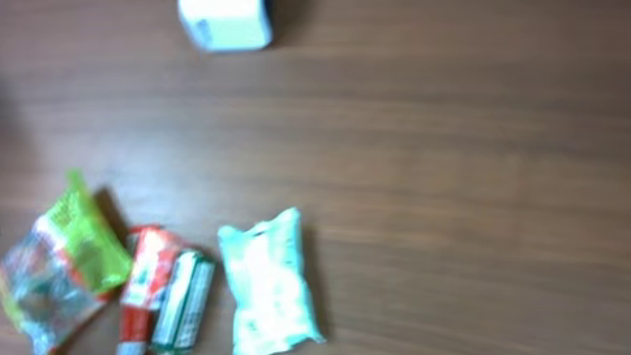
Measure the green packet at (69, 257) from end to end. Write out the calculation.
Physical size: about 14.5 cm
Endpoints: (13, 323), (103, 220)
Size in the image = sqrt((103 - 13)^2 + (323 - 220)^2) = 137 px
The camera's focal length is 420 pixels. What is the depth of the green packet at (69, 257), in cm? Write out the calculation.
Depth = focal length * physical size / size in the image = 420 * 14.5 / 137 = 44.5 cm
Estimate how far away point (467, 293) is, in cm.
38.0
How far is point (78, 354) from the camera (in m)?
0.441
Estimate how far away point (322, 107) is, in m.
0.453
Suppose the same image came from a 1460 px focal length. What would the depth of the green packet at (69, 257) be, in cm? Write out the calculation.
Depth = focal length * physical size / size in the image = 1460 * 14.5 / 137 = 154.5 cm
